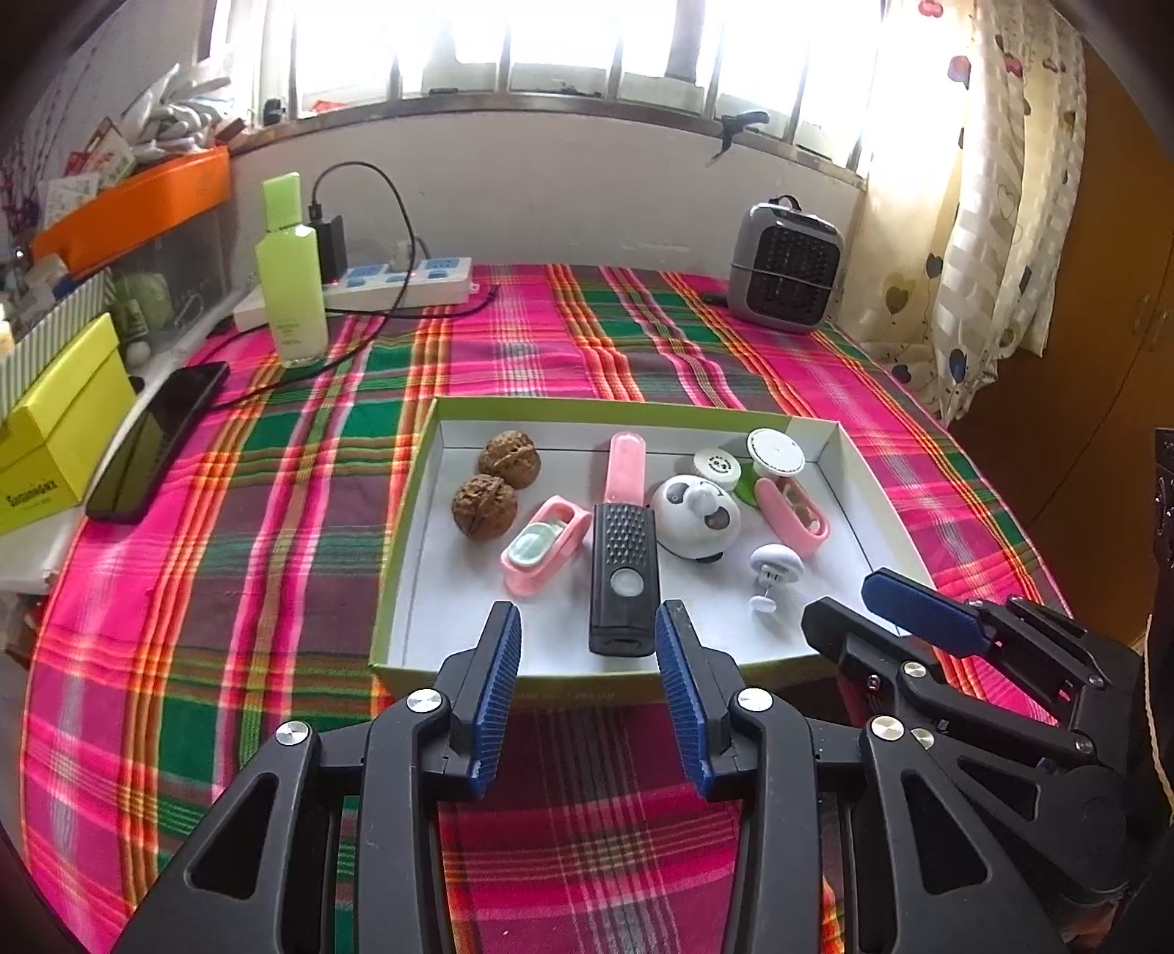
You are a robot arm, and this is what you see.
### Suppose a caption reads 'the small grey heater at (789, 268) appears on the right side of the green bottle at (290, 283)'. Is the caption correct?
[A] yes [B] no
[A] yes

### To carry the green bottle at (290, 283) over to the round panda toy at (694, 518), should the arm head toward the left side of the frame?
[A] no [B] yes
[A] no

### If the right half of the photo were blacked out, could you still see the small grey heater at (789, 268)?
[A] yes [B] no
[B] no

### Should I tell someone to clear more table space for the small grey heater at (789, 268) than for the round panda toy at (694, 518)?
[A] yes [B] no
[A] yes

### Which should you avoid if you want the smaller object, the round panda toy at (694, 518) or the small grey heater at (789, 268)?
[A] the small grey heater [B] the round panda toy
[A] the small grey heater

